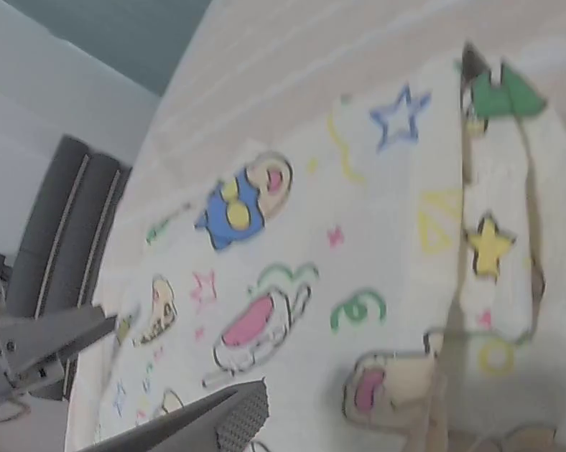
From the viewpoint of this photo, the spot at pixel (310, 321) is 14 cm away.
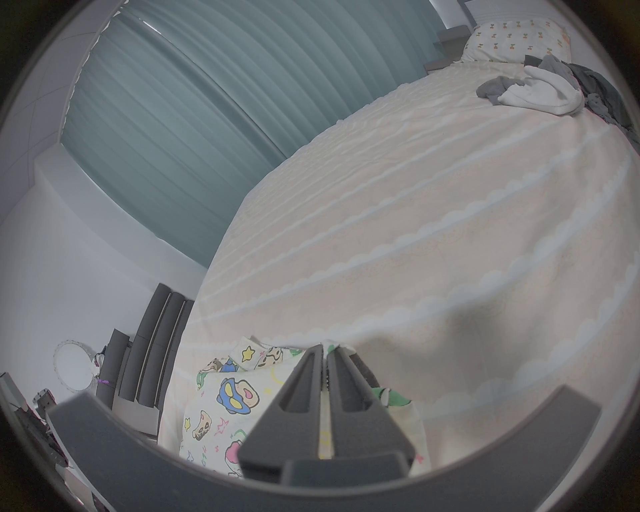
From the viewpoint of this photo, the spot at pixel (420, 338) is 11 cm away.
